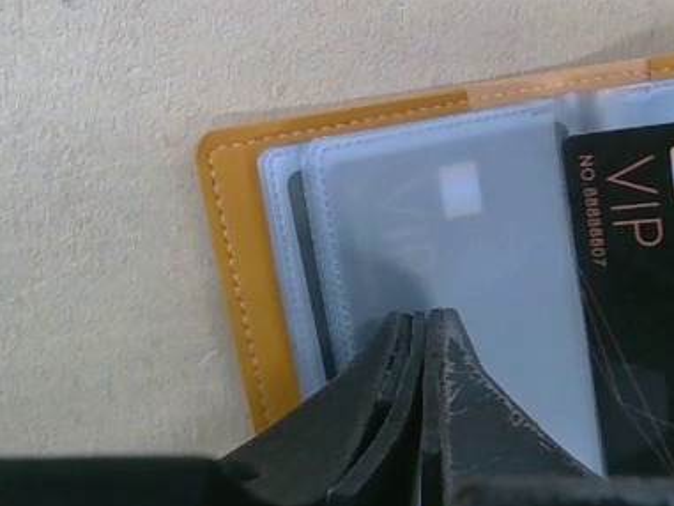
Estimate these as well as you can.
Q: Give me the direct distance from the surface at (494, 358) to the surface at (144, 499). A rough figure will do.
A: 0.13 m
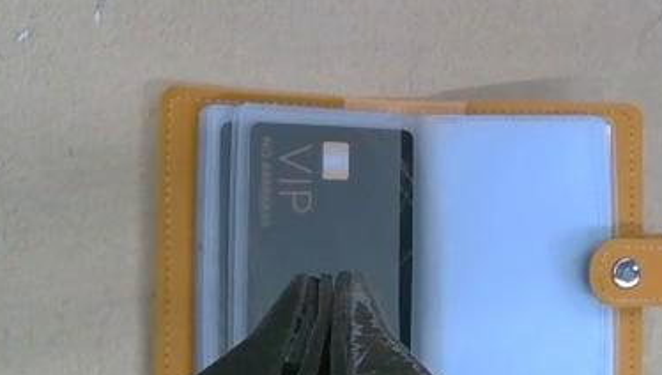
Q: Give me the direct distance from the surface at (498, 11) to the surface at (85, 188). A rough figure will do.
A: 0.15 m
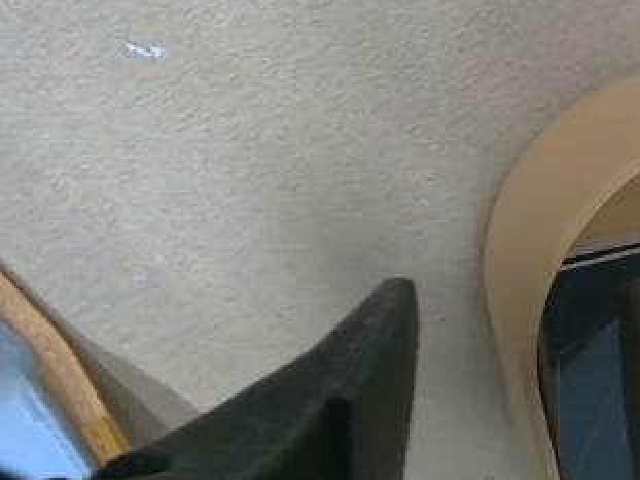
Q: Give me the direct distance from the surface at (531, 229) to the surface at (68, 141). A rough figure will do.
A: 0.08 m
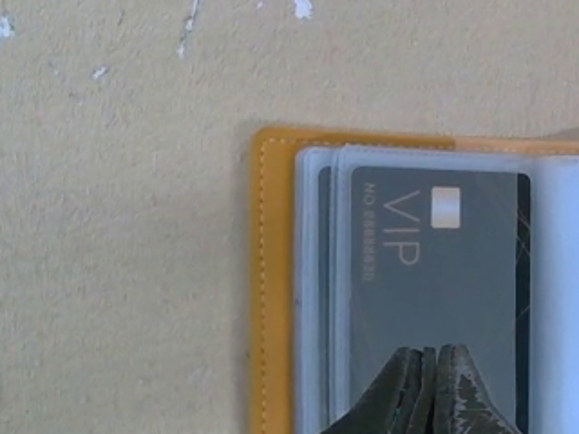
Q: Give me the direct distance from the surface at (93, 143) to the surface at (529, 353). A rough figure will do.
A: 0.13 m
